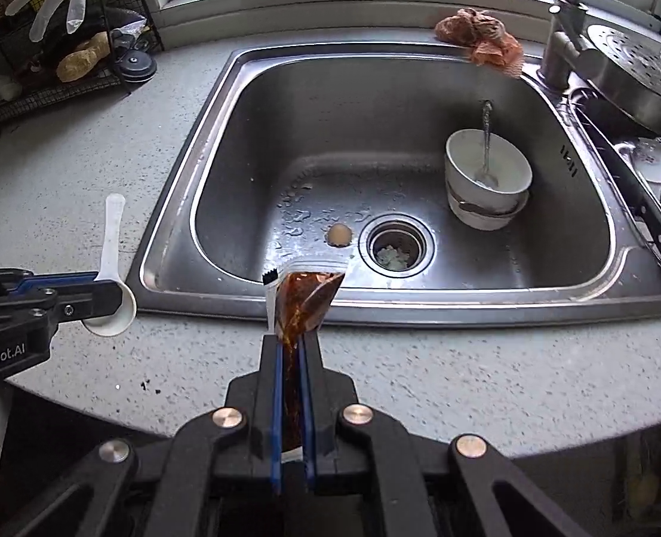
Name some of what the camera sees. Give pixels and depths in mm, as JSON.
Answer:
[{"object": "speckled grey countertop", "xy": [58, 177], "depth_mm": 341}]

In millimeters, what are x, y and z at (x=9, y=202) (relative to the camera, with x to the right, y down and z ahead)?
(-412, -81, 329)

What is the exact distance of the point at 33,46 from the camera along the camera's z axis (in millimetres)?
416

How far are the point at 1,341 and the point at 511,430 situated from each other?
246 millimetres

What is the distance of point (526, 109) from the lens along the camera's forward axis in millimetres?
407

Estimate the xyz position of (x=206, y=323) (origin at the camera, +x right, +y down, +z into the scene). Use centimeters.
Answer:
(-8.4, 3.8, 23.7)

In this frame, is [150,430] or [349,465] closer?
[349,465]

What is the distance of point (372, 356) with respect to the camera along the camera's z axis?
22.0 centimetres

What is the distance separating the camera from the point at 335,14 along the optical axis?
1.495 ft

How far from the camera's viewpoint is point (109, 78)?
40.2 centimetres

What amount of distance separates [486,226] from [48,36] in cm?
73.3

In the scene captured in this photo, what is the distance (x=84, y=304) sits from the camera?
12.4 centimetres

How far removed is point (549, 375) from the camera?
201 mm

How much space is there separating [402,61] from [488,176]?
0.194 metres

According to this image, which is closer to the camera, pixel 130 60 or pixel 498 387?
pixel 498 387

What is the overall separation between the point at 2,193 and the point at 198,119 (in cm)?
31.3

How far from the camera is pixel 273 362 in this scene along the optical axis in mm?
101

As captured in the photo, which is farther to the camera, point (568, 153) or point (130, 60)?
point (130, 60)
